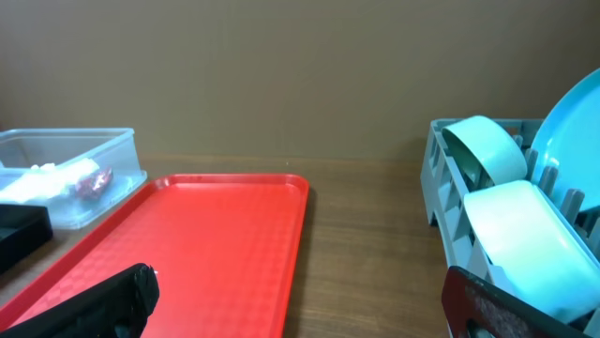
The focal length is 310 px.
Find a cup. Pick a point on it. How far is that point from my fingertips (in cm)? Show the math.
Where the fingertips would meet: pixel (296, 280), depth: about 9.5 cm
Cup: pixel (532, 243), depth: about 20.6 cm
Forward = object depth - fingertip depth = 20.6 - 9.5 = 11.1 cm
Right of the fingertips: about 16.1 cm
Down from the fingertips: about 1.7 cm
Straight-line distance = sqrt(forward^2 + right^2 + down^2) = sqrt(11.1^2 + 16.1^2 + 1.7^2) = 19.6 cm
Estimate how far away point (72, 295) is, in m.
0.344
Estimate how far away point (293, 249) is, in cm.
37.3
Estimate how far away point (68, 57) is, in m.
0.675
